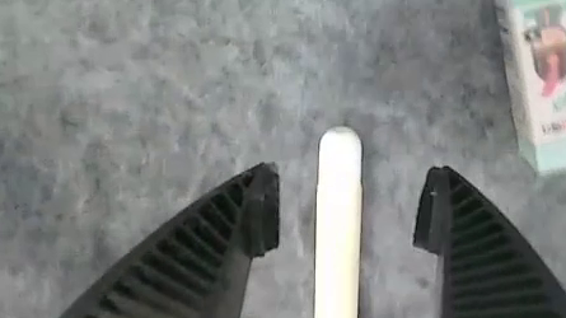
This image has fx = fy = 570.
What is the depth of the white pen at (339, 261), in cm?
15.9
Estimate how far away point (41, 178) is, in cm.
15.8
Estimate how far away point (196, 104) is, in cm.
15.5
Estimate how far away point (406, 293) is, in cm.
16.7
